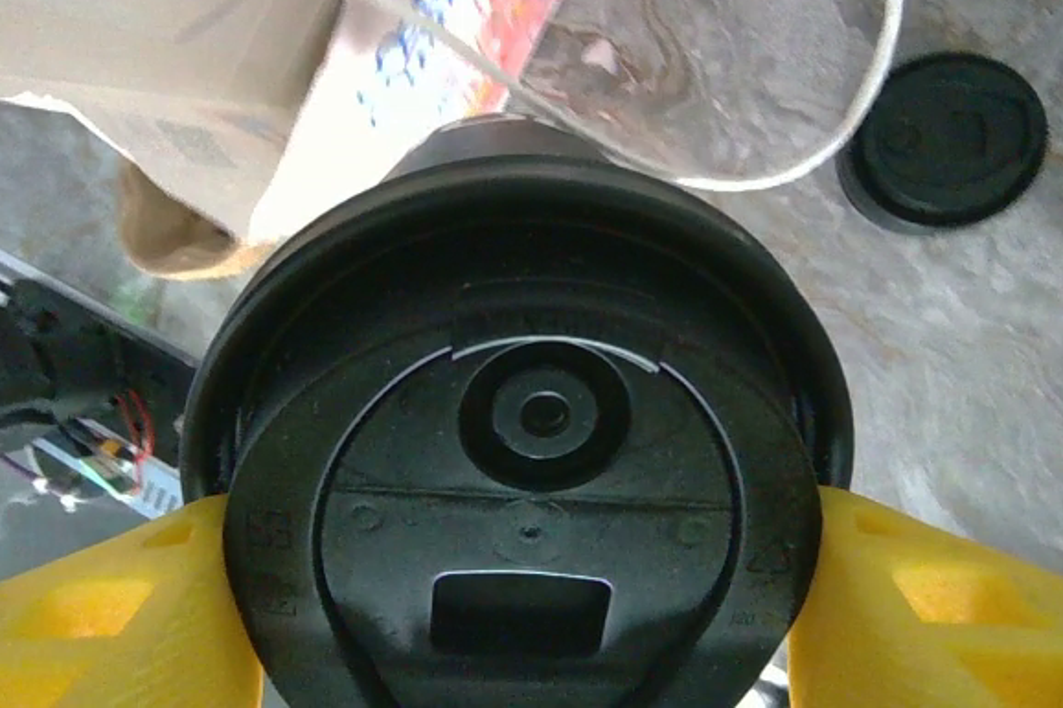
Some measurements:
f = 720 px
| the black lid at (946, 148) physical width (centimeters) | 7.8 |
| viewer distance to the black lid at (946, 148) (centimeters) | 33.9 |
